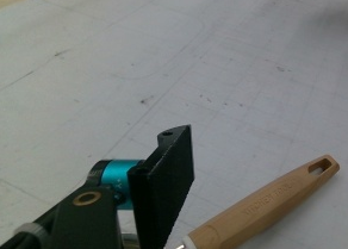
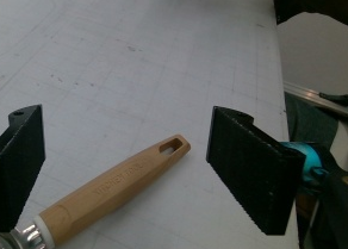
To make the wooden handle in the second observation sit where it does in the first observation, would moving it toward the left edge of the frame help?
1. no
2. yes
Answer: 1.
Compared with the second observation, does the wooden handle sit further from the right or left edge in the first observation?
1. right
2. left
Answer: 2.
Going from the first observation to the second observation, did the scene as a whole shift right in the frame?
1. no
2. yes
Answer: 1.
